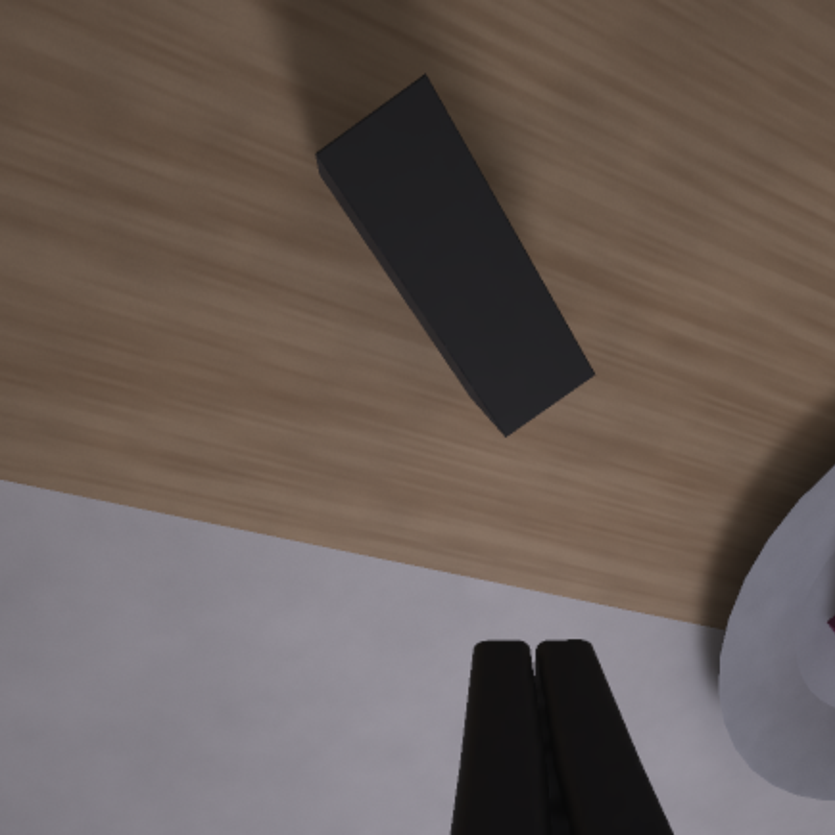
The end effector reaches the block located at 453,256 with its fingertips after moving 13 mm left, 53 mm up and 96 mm forward.
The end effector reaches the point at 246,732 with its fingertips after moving 102 mm left, 141 mm down and 114 mm forward.
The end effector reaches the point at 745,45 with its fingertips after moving 86 mm right, 113 mm up and 174 mm forward.
